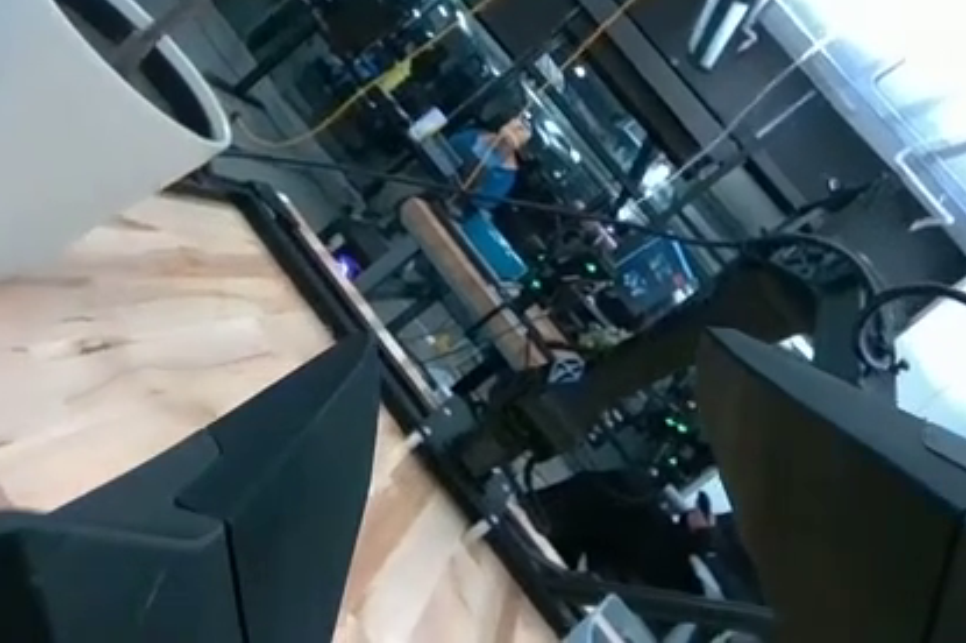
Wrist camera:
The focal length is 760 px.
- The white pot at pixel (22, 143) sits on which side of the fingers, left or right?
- Left.
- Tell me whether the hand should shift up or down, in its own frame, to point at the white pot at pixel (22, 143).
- Down.
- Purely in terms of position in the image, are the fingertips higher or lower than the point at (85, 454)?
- Higher.
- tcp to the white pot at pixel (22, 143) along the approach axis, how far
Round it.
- 0.24 meters.
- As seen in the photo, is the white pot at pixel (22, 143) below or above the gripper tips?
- Above.
